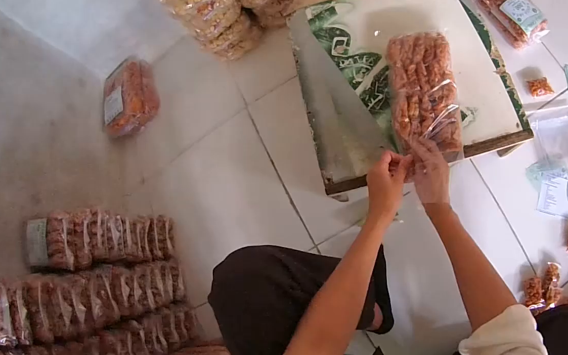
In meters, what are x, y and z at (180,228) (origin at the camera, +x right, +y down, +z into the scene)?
(-0.286, 0.137, 0.817)

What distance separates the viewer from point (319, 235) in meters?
0.693

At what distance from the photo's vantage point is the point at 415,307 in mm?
589

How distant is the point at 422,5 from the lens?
0.511m

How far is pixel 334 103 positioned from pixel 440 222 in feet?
0.916

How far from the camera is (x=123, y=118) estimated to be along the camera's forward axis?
34.46 inches

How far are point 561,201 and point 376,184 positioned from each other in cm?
49.9

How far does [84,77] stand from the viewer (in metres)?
0.838

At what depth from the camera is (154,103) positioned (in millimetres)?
910

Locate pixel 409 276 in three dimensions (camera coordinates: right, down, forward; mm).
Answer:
(260, 214, 606)

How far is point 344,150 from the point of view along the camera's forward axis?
21.17 inches

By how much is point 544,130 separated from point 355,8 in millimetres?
522

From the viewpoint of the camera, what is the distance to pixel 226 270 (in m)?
0.363

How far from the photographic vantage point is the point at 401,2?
52.2 centimetres

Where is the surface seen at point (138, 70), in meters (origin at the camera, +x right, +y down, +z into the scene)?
(-0.487, -0.334, 0.902)
